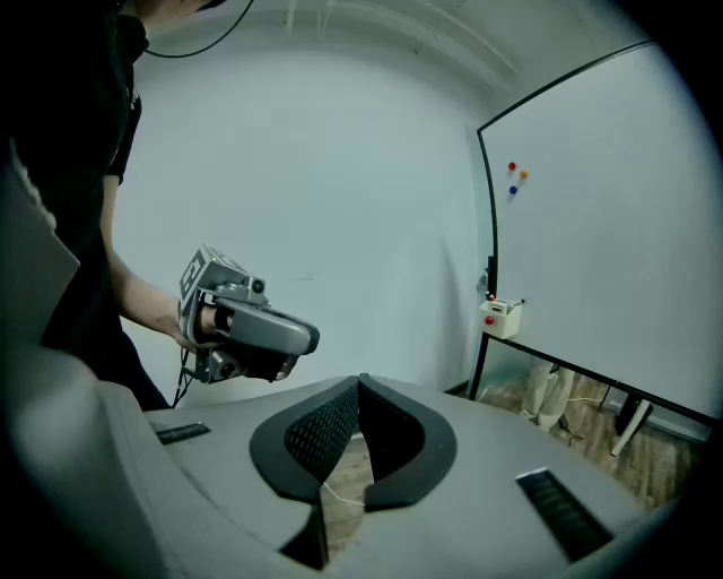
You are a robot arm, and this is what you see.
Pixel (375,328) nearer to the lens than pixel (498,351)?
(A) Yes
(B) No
(A)
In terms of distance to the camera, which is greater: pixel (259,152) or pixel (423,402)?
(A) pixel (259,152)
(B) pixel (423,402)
(A)
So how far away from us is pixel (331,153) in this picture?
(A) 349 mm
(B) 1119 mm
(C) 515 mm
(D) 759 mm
(D)
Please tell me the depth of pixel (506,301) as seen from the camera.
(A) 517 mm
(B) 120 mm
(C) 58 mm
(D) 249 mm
(A)
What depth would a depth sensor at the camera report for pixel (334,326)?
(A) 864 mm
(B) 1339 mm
(A)
